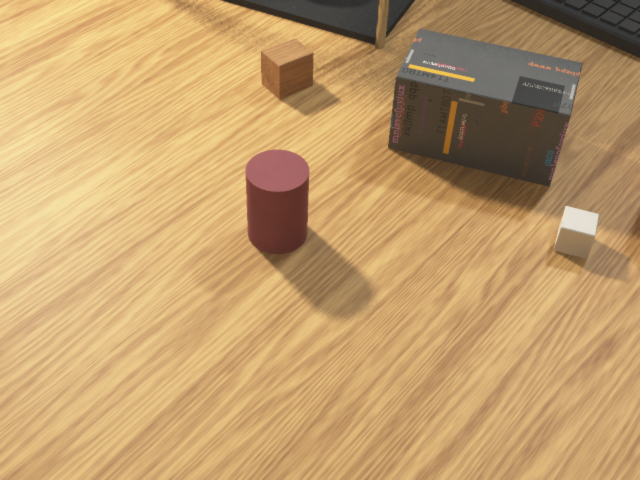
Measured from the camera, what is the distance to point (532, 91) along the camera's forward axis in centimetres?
64.0

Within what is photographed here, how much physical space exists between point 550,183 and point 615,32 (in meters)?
0.219

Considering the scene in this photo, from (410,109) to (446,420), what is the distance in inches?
9.82

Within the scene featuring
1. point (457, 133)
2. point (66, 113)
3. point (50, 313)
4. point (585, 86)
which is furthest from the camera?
point (585, 86)

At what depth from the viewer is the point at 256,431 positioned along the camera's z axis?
0.513 metres

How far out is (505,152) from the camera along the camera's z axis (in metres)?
0.662

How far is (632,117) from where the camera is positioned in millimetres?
735

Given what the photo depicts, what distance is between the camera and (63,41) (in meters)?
0.786

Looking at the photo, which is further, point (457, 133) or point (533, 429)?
point (457, 133)

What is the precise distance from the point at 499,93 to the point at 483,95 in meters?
0.012

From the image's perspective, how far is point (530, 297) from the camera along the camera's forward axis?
0.592 metres

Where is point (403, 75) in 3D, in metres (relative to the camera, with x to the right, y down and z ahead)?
(0.062, -0.121, 0.648)

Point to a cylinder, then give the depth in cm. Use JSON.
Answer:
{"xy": [277, 201], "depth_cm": 57.6}

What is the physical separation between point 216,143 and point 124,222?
10.8 cm

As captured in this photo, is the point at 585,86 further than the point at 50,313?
Yes

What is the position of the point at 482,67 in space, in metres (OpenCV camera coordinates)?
(0.122, -0.129, 0.659)

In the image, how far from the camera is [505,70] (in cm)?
65.7

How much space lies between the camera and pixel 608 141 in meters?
0.712
